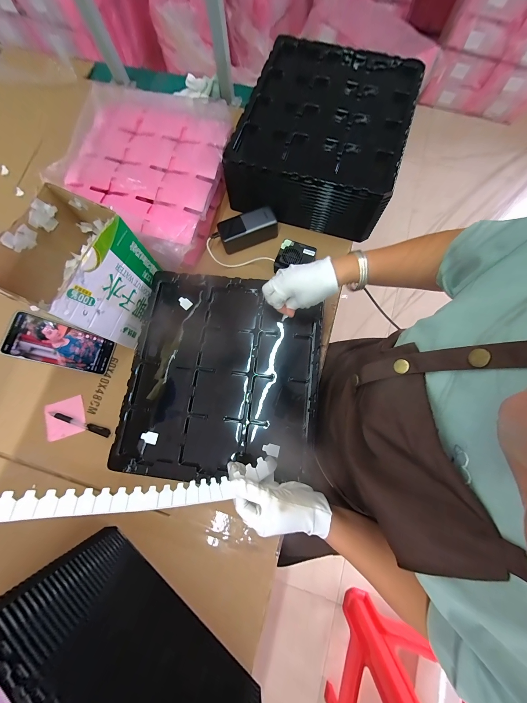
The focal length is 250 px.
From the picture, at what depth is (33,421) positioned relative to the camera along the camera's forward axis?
54.2cm

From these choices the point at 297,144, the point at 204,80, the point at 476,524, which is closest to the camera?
the point at 476,524

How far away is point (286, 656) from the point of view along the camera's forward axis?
1176mm

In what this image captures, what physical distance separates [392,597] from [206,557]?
0.307m

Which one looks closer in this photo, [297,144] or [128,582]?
[128,582]

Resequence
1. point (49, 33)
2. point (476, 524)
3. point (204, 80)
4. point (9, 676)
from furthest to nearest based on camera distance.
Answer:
point (49, 33), point (204, 80), point (9, 676), point (476, 524)

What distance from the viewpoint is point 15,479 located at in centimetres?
47.0

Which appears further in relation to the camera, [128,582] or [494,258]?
[128,582]

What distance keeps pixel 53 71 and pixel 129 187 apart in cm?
60.2

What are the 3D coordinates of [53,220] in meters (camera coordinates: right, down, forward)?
(-0.357, -0.223, 0.418)

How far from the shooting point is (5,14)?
115.6cm

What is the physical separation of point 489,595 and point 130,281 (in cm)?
59.6

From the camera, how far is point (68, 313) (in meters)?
0.360

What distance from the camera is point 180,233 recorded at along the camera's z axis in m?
0.480

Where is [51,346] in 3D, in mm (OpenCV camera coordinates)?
(-384, -10, 446)

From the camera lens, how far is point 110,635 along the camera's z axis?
32.3 cm

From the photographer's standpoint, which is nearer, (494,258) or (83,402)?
(494,258)

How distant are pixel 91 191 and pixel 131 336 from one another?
31.9 centimetres

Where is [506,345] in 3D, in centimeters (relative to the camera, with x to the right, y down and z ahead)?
(19.9, -0.5, 20.2)

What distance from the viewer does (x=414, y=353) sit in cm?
27.3

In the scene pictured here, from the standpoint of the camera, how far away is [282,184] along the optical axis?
0.498m

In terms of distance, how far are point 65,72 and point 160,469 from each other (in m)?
1.109

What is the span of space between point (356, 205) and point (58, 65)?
95.1 centimetres
